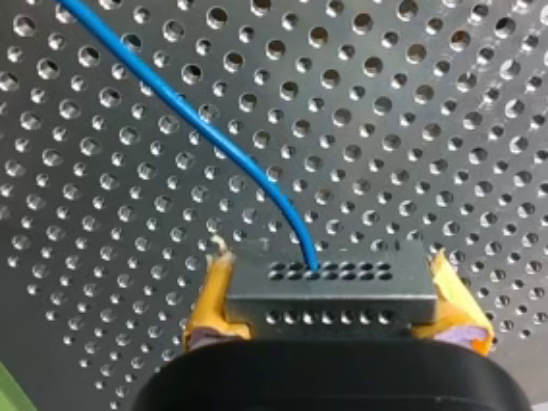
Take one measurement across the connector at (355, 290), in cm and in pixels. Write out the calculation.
Real size ≈ 4.0 cm
Edge pixels: (230, 287), (433, 292)
Size in the image = √((433 - 230)² + (292 - 287)²) = 203 px
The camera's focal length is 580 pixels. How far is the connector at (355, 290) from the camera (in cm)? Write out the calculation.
Depth = focal length · real size / size in the image = 580 · 4.0 / 203 = 11.4 cm
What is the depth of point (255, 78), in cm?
26.8
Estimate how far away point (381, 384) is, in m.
0.077
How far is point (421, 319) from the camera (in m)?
0.114
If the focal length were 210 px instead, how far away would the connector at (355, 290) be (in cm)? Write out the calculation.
Depth = focal length · real size / size in the image = 210 · 4.0 / 203 = 4.1 cm
